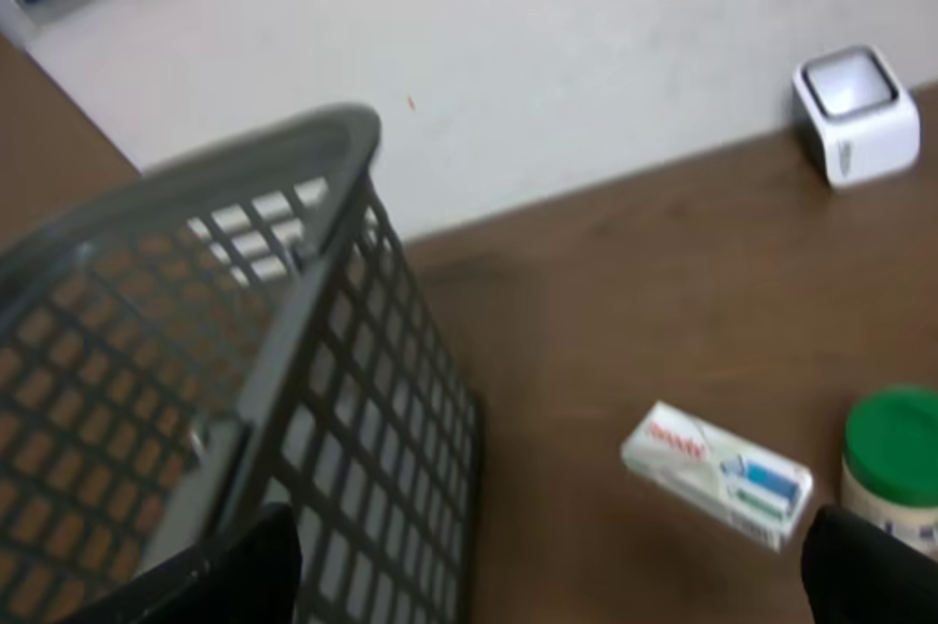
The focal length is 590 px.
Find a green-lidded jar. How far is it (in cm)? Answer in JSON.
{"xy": [913, 459], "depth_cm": 30.5}
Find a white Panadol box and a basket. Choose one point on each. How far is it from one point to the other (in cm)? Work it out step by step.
White Panadol box: pixel (732, 477), depth ≈ 38.5 cm
Basket: pixel (214, 378), depth ≈ 47.8 cm
Offset in the image plane ≈ 39.7 cm
Depth offset = 47.8 − 38.5 = 9.3 cm
Total distance = √(offset in the image plane² + depth offset²) = √(39.7² + 9.3²) = 40.8 cm
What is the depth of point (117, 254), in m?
0.428
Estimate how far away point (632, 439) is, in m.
0.430
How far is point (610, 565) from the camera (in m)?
0.402
